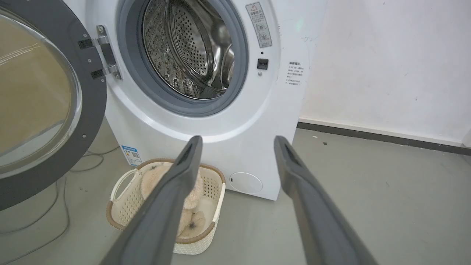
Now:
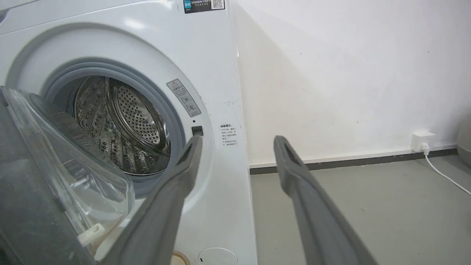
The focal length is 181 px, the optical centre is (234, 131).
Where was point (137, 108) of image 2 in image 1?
[191, 34]
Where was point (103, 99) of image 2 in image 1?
[161, 18]
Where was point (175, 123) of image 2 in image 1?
[243, 51]
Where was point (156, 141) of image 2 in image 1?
[204, 72]
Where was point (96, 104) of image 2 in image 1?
[155, 22]
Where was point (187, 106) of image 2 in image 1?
[260, 35]
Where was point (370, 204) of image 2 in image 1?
[396, 181]
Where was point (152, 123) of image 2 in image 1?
[203, 53]
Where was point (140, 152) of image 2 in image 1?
[187, 79]
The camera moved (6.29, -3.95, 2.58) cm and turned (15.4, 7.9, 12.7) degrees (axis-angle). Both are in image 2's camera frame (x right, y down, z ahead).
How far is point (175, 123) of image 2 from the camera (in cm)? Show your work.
Same point in image 1: (243, 51)
Lens distortion: small
Corrected for the turn = (243, 51) rotated by (-15.4, -7.9, -12.7) degrees = (207, 106)
Disparity in x = 207 − 175 = 32 px
Pixels from centre = 207 − 234 = -27 px
Depth = (focal length × move right − pixels from centre × move ahead) ÷ disparity = (181 × 6.29 − (-27) × 2.58) ÷ 32 = (1138.49 − (-69.66)) ÷ 32 = 1208.15 ÷ 32 = 37.8 cm
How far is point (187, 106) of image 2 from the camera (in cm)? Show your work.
Same point in image 1: (260, 35)
Lens distortion: small
Corrected for the turn = (260, 35) rotated by (-15.4, -7.9, -12.7) degrees = (219, 90)
Disparity in x = 219 − 187 = 32 px
Pixels from centre = 219 − 234 = -15 px
Depth = (focal length × move right − pixels from centre × move ahead) ÷ disparity = (181 × 6.29 − (-15) × 2.58) ÷ 32 = (1138.49 − (-38.7)) ÷ 32 = 1177.19 ÷ 32 = 36.8 cm
